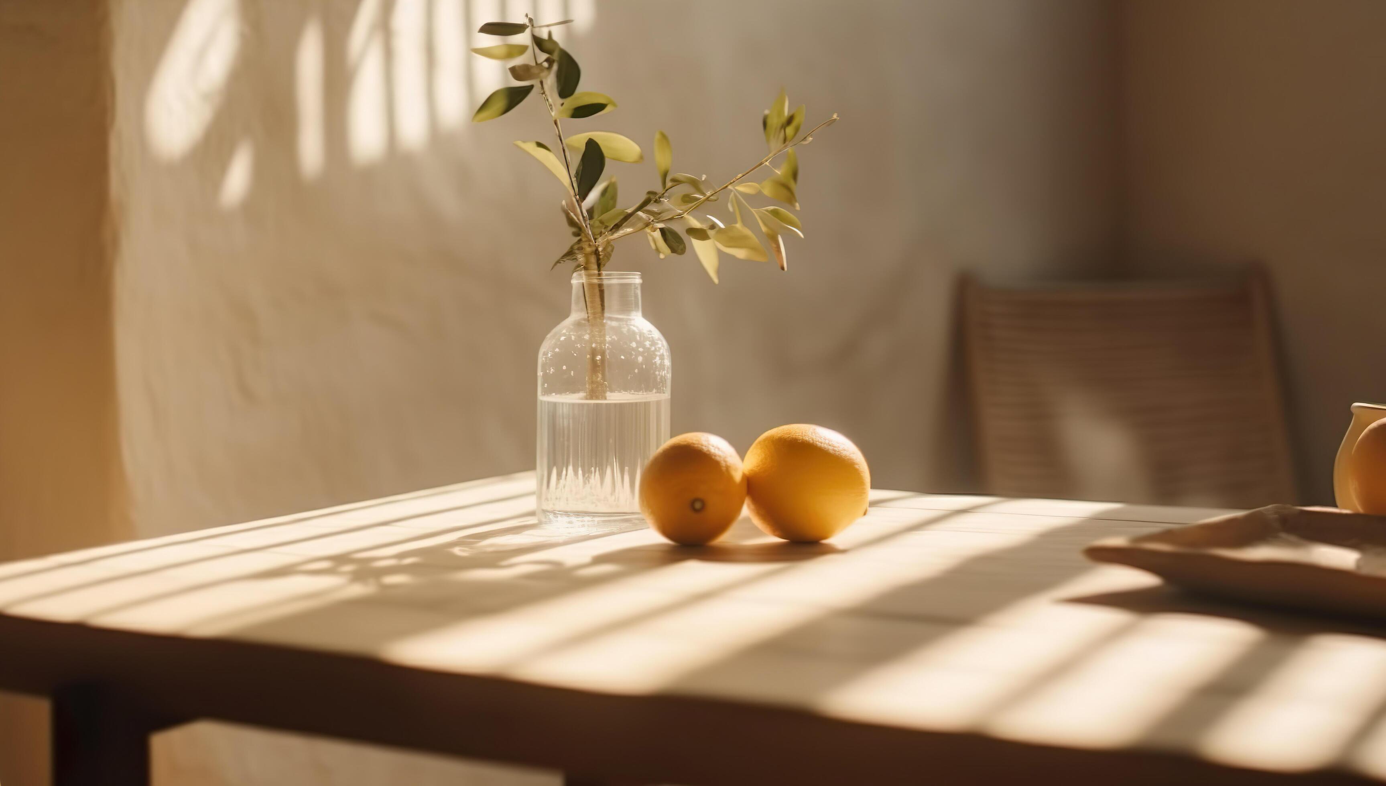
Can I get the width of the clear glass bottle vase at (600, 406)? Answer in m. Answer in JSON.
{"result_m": 0.08}

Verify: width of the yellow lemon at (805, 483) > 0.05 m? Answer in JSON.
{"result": true}

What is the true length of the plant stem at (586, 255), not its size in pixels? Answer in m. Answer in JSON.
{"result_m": 0.26}

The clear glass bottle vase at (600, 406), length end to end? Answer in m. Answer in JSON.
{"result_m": 0.17}

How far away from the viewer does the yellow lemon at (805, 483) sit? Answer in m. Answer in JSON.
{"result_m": 1.13}

